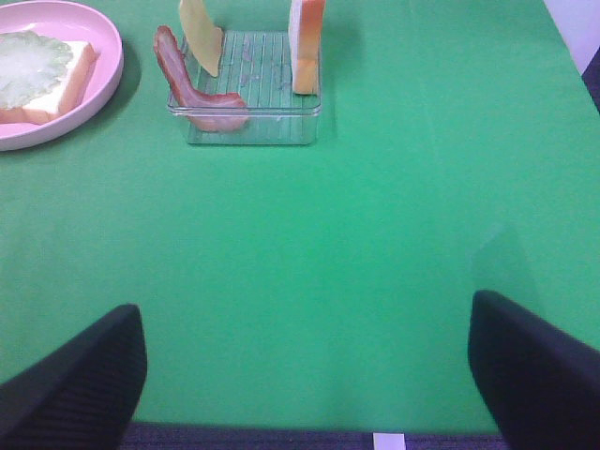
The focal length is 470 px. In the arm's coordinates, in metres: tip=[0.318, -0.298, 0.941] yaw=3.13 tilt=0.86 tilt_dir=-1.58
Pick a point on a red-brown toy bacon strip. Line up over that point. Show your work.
Red-brown toy bacon strip: pixel (170, 56)
Where the gripper would land: (292, 412)
Error right in the image ≈ -0.105 m
Error up in the image ≈ 0.276 m
Image right, in the arm's axes = (cos(yaw), sin(yaw)) = (cos(3.13), sin(3.13)) = (-1.000, 0.012)
Image up, in the arm's axes = (-sin(yaw), cos(yaw)) = (-0.012, -1.000)
Move = error right · image right + error up · image up = -0.105 · (-1.000, 0.012) + 0.276 · (-0.012, -1.000) = (0.102, -0.277) m
Goal = tip + move = (0.318, -0.298) + (0.102, -0.277) = (0.420, -0.575) m
Distance to move = √(0.102² + (-0.277)²) = 0.295 m
Already lined up (within 0.02 m)? 0.295 ≥ 0.02, so no
